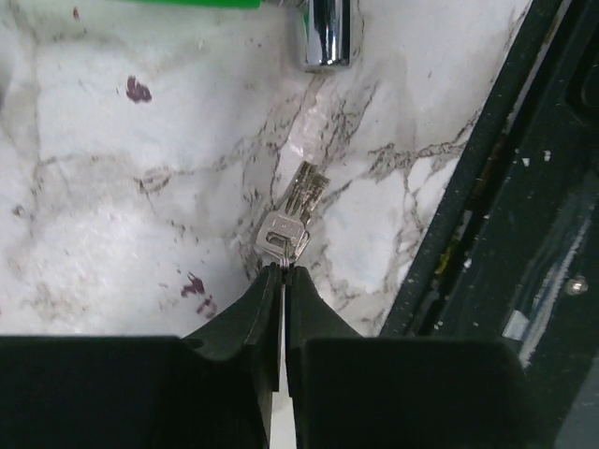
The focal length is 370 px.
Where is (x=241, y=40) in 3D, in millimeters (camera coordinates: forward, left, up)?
(140, 24, 72)

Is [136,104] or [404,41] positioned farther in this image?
[404,41]

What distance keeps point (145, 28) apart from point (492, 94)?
0.513ft

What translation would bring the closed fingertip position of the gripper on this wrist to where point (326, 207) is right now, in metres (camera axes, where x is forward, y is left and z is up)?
(0.014, -0.017, 0.029)

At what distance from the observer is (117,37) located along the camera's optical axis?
5.06 inches

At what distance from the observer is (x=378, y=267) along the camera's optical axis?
177mm

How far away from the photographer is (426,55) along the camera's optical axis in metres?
0.162

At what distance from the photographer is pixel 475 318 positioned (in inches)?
7.95

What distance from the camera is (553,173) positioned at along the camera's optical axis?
19.6 cm

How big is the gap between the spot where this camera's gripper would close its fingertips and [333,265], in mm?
29

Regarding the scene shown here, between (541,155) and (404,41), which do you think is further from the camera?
(541,155)

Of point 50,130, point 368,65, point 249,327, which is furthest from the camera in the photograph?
point 368,65

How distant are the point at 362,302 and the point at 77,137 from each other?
0.138m

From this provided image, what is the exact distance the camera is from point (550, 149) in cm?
19.3

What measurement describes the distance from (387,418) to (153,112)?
13.7 centimetres

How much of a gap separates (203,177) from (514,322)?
18.9 centimetres

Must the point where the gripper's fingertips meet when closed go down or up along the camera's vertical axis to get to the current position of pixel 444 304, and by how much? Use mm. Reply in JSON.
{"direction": "down", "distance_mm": 22}

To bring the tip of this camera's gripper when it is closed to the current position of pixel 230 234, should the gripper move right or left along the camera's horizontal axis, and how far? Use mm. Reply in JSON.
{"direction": "left", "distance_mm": 23}

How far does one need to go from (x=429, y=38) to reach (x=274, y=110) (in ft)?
0.254

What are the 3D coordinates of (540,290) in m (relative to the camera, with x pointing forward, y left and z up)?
(0.209, -0.137, -0.035)

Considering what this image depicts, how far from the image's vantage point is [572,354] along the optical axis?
0.223 metres

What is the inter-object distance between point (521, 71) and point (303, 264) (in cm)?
14.6

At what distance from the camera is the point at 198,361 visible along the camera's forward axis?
0.038 m

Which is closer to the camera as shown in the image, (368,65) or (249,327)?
(249,327)

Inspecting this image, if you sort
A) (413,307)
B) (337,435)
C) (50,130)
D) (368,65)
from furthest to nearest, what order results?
(413,307) > (368,65) > (50,130) > (337,435)

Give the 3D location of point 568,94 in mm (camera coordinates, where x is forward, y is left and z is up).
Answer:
(188, -138, 70)

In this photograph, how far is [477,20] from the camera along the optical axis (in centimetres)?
16.5
